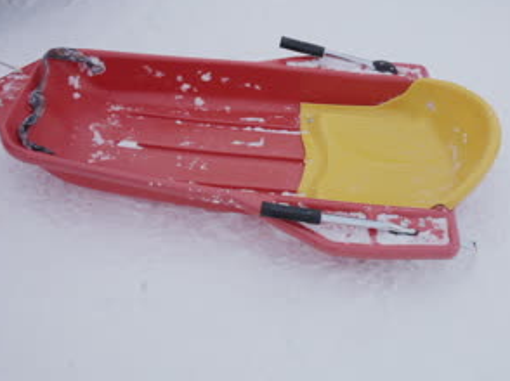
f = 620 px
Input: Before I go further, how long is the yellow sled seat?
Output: 0.46 m
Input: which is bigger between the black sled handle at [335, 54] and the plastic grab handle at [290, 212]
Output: The black sled handle
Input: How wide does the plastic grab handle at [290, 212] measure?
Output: 0.03 m
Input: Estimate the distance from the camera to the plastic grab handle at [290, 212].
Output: 1.21 m
